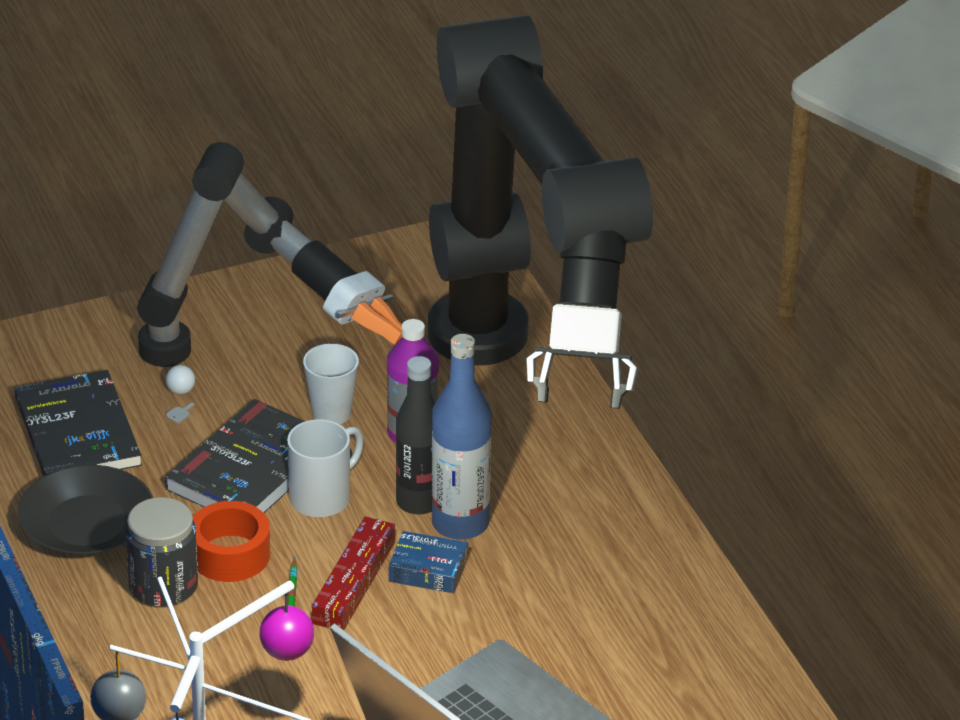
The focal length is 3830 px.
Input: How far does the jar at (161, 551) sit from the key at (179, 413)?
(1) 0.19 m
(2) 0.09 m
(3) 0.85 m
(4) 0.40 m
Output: (4) 0.40 m
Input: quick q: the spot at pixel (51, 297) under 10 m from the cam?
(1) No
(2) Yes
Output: (2) Yes
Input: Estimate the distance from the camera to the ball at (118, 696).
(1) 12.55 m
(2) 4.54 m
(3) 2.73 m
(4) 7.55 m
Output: (2) 4.54 m
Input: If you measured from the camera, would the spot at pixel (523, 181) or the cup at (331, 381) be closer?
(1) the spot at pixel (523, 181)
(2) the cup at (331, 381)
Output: (2) the cup at (331, 381)
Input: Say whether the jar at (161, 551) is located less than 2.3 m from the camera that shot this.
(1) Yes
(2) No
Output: (2) No
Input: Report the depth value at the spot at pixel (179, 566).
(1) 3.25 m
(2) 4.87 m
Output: (2) 4.87 m
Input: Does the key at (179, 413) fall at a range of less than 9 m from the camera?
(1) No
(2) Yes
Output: (2) Yes
